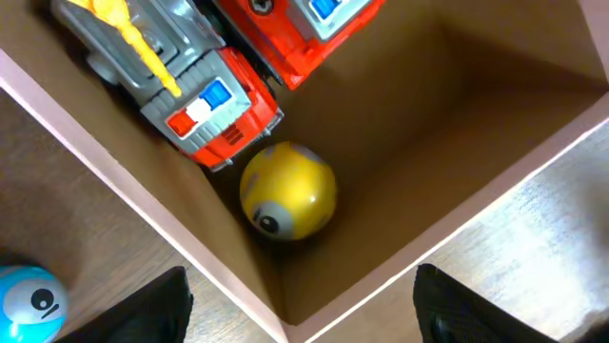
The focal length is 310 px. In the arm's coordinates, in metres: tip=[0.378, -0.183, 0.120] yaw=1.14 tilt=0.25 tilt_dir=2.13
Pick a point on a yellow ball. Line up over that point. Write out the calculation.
Yellow ball: at (288, 181)
Spot straight below the gripper: (285, 200)
Error right in the picture ≈ 0.002 m
Error up in the picture ≈ 0.010 m
Picture right, in the arm's axes = (cos(yaw), sin(yaw)) = (cos(1.14), sin(1.14)) = (0.418, 0.909)
Picture up, in the arm's axes = (-sin(yaw), cos(yaw)) = (-0.909, 0.418)
Move = error right × picture right + error up × picture up = 0.002 × (0.418, 0.909) + 0.010 × (-0.909, 0.418) = (-0.008, 0.006) m
Goal = tip + move = (0.378, -0.183) + (-0.008, 0.006) = (0.370, -0.177) m
Length of the move = √((-0.008)² + 0.006²) = 0.010 m
Lined up before moving (within 0.02 m)? 0.010 < 0.02, so yes
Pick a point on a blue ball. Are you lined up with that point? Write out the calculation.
Blue ball: at (32, 292)
Spot straight below the gripper: (285, 200)
Error right in the picture ≈ -0.149 m
Error up in the picture ≈ -0.061 m
Picture right, in the arm's axes = (cos(yaw), sin(yaw)) = (cos(1.14), sin(1.14)) = (0.418, 0.909)
Picture up, in the arm's axes = (-sin(yaw), cos(yaw)) = (-0.909, 0.418)
Move = error right × picture right + error up × picture up = -0.149 × (0.418, 0.909) + (-0.061) × (-0.909, 0.418) = (-0.007, -0.161) m
Goal = tip + move = (0.378, -0.183) + (-0.007, -0.161) = (0.371, -0.344) m
Length of the move = √((-0.007)² + (-0.161)²) = 0.161 m
Lined up (within 0.02 m)? 0.161 ≥ 0.02, so no
